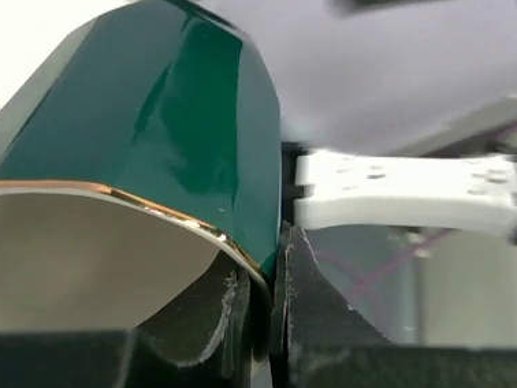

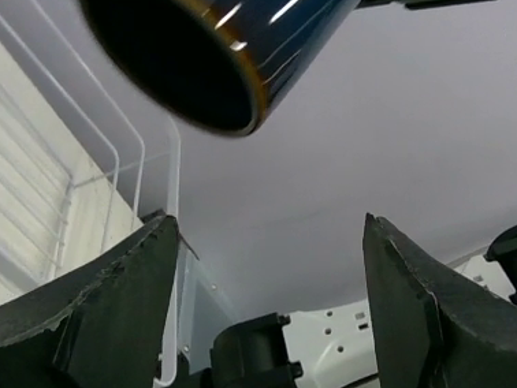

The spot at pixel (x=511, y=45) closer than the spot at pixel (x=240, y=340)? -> no
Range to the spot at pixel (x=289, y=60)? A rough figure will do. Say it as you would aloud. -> one hundred forty-four millimetres
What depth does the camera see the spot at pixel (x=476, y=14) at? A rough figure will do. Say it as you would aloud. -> five hundred ninety-four millimetres
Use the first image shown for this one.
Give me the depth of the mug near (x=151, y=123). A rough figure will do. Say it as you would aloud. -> one hundred thirteen millimetres
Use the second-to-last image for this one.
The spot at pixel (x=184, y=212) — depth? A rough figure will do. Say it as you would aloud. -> one hundred five millimetres
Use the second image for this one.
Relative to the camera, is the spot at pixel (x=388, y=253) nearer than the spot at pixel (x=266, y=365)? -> yes
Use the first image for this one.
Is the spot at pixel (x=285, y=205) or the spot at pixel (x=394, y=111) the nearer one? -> the spot at pixel (x=285, y=205)
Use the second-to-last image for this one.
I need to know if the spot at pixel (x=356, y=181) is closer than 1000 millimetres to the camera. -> yes
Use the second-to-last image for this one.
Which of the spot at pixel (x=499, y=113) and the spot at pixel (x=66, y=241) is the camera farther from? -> the spot at pixel (x=499, y=113)
